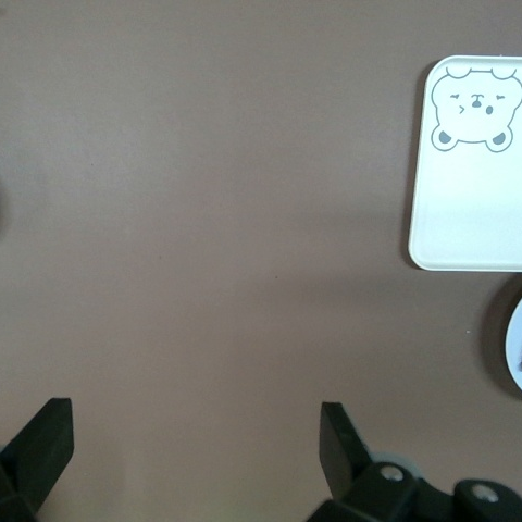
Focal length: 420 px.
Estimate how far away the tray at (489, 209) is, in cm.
52.6
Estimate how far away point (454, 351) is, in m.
0.58
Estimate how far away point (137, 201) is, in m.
0.54
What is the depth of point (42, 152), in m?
0.53
